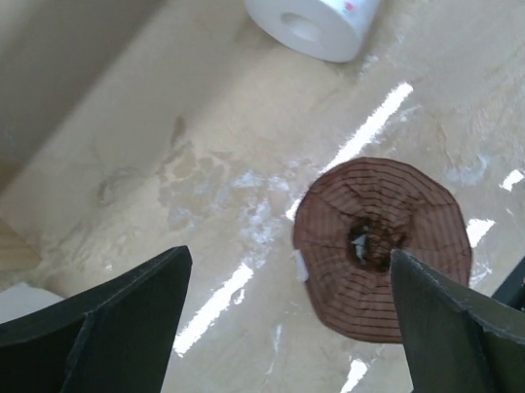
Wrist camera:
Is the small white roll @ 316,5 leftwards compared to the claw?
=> Nope.
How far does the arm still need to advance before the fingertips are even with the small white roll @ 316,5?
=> Counting only the direction the gripper points, the small white roll @ 316,5 is ahead of the jaw tips by 8.6 in.
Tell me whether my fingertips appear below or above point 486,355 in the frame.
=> In the frame, the fingertips are above point 486,355.
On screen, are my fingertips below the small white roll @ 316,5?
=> Yep.
